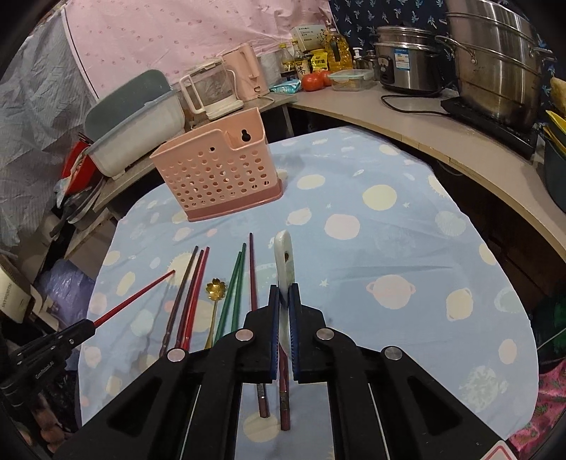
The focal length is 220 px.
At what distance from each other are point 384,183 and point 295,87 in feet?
2.365

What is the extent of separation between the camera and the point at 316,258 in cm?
26.4

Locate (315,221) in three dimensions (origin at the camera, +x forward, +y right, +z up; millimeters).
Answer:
(306, 43, 24)

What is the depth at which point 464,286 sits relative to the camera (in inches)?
7.13

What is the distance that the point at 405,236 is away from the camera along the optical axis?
0.248 m

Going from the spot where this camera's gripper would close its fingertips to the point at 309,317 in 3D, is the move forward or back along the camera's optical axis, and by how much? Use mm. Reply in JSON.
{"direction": "back", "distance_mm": 44}

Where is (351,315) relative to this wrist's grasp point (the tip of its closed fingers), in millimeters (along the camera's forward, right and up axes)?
(75, 66, -41)

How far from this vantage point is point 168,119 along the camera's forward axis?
60.5 cm

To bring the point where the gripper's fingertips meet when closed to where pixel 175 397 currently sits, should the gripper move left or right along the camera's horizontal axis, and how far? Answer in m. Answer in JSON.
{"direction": "left", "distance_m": 0.032}

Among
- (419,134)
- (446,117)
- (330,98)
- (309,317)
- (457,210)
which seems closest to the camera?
(309,317)

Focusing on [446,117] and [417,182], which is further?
[446,117]

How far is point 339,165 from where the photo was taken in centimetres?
38.3

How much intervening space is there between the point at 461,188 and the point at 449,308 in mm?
262

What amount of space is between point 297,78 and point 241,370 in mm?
1173

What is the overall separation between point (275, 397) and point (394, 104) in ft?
2.330

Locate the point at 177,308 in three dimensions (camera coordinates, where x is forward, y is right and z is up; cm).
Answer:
(26.3, -14.6, -9.5)

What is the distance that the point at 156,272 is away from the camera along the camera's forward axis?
0.320 metres

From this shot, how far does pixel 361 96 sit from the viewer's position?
59.4 centimetres

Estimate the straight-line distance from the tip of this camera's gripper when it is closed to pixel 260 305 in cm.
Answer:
12.1

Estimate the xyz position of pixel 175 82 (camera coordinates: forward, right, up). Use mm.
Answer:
(710, -491, 696)

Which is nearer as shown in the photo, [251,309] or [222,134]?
[251,309]

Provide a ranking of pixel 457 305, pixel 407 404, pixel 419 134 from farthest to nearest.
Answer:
pixel 419 134 → pixel 457 305 → pixel 407 404

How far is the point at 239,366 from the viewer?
0.062 m

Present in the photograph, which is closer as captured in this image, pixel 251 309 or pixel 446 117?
pixel 251 309

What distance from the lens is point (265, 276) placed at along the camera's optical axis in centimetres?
26.5

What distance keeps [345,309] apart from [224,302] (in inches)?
5.63

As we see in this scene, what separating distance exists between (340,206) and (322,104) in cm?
47.5
